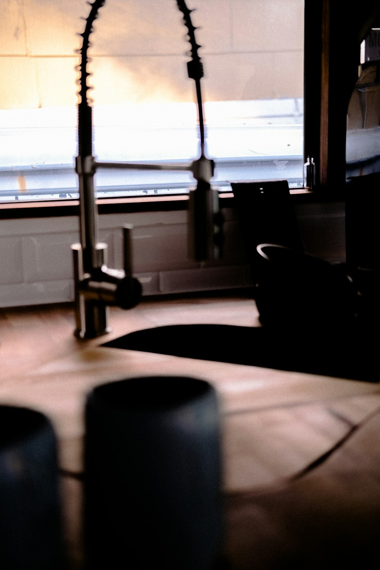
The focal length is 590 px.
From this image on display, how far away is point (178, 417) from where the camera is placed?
340 mm

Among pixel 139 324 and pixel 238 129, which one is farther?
pixel 238 129

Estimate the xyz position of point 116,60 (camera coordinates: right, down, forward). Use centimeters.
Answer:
(-20, -61, 162)

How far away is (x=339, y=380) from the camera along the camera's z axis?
758 millimetres

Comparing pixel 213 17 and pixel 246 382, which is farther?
pixel 213 17

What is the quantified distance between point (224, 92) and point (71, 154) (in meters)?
0.48

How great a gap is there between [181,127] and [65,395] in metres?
1.17

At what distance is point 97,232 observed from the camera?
907 mm

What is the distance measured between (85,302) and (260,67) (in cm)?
105

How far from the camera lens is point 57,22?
5.10 ft

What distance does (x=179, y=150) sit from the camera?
1.75m

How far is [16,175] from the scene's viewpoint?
63.9 inches

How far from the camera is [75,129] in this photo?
1.63m

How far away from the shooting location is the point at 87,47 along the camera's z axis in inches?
33.4

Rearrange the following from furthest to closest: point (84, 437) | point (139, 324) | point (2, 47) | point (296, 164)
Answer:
1. point (296, 164)
2. point (2, 47)
3. point (139, 324)
4. point (84, 437)

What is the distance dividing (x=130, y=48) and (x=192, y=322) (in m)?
0.85

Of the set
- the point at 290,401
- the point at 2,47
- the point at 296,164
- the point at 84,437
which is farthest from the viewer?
the point at 296,164

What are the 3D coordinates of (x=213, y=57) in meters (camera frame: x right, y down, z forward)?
(0.07, -0.65, 1.69)

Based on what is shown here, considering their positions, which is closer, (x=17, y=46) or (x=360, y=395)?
(x=360, y=395)

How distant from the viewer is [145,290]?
1.64 m

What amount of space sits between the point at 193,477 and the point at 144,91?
4.81 ft

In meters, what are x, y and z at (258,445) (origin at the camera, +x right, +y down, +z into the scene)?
(0.07, 0.16, 0.57)

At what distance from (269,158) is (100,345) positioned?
103cm
